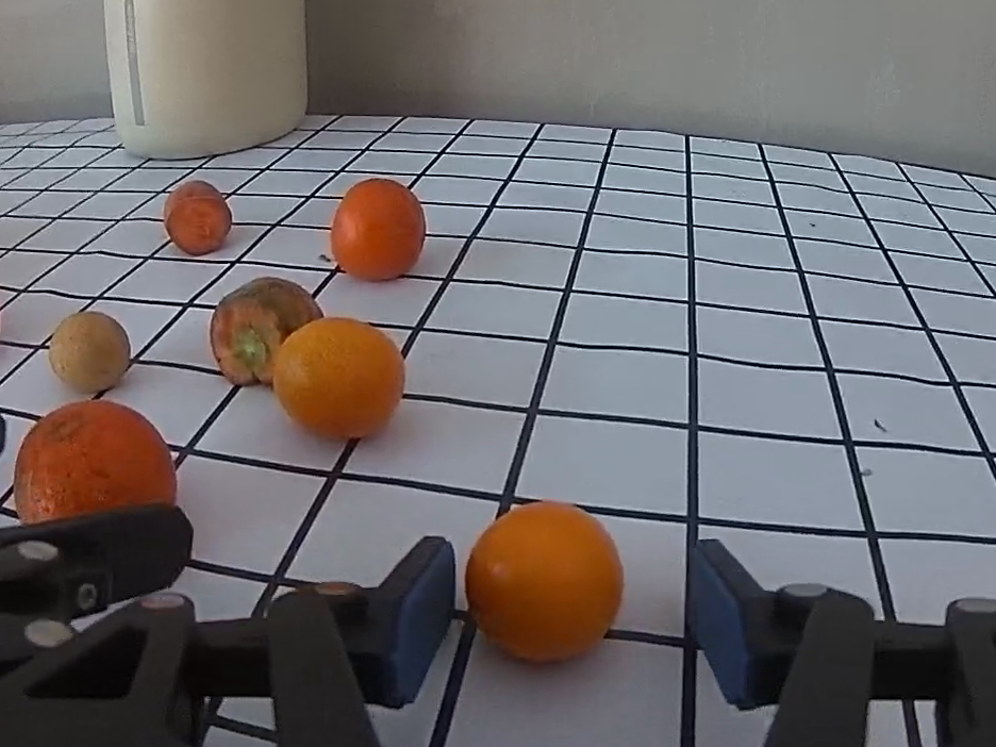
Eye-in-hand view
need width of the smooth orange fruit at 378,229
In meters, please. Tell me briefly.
Width-wise, the smooth orange fruit at 378,229 comes in at 0.037 m.

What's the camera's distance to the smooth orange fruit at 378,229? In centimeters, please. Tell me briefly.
The depth of the smooth orange fruit at 378,229 is 28.9 cm.

